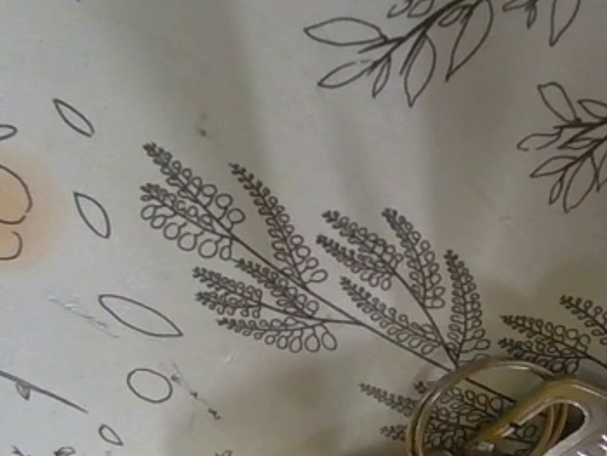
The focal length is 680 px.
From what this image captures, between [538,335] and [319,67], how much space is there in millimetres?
44

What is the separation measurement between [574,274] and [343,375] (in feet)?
0.11

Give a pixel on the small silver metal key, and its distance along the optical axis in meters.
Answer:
[586,455], 0.092 meters

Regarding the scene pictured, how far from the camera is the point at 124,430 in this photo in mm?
101

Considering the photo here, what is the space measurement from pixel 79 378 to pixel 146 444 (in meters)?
0.01

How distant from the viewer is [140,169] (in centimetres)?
8.4

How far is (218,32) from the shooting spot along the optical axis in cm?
7.6

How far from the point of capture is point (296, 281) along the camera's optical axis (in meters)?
0.09

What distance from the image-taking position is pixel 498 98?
0.244ft

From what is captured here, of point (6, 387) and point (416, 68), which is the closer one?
point (416, 68)

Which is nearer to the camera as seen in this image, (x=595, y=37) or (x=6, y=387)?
(x=595, y=37)

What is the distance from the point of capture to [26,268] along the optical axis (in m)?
0.09

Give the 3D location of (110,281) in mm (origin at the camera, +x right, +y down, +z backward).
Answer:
(-25, 7, -91)

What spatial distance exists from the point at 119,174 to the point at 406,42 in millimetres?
37

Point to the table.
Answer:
(343,103)

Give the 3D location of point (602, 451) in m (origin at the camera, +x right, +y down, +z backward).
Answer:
(0.043, 0.032, -0.091)

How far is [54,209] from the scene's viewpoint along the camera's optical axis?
0.287 feet

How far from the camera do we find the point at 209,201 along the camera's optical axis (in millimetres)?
84
